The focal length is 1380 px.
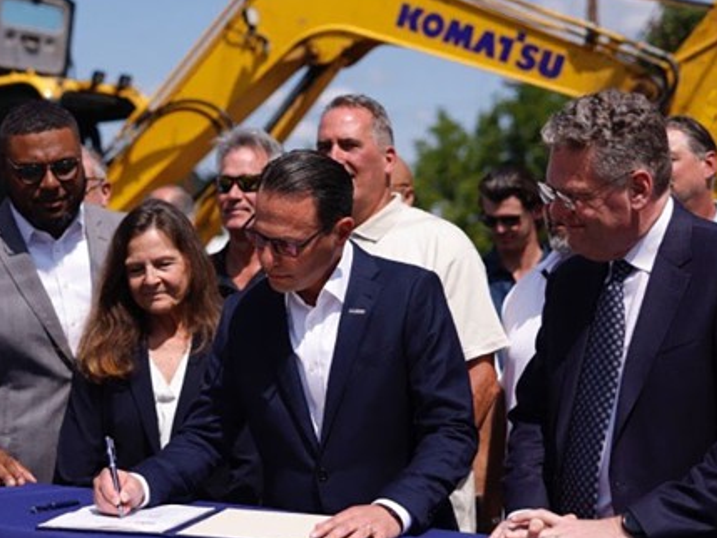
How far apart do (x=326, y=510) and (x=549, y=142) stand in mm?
1023

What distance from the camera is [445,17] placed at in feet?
31.7

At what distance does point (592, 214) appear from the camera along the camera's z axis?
3031mm

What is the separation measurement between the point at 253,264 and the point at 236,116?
492cm

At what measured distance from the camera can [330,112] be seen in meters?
4.60

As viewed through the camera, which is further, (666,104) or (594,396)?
(666,104)

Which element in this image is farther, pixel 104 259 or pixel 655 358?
pixel 104 259

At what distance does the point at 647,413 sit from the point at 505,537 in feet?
1.37

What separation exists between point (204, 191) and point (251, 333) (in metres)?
6.72

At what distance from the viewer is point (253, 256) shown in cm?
539

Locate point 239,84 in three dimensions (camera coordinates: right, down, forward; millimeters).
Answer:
(-868, -1351, 10027)

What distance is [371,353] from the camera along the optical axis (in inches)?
131

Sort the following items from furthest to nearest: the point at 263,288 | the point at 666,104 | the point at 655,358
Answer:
the point at 666,104, the point at 263,288, the point at 655,358

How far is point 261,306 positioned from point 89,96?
697cm

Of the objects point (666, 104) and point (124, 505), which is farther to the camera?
point (666, 104)

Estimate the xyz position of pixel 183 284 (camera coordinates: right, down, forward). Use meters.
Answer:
(-0.52, 0.05, 4.06)

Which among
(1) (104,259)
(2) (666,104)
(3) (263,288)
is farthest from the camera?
(2) (666,104)

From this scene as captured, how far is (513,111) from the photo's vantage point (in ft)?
88.9

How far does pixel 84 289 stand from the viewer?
170 inches

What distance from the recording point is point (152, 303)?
401 centimetres

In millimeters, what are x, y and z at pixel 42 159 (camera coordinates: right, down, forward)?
(-968, -336, 4180)

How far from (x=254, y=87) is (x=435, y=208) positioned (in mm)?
14847

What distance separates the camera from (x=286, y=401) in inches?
132
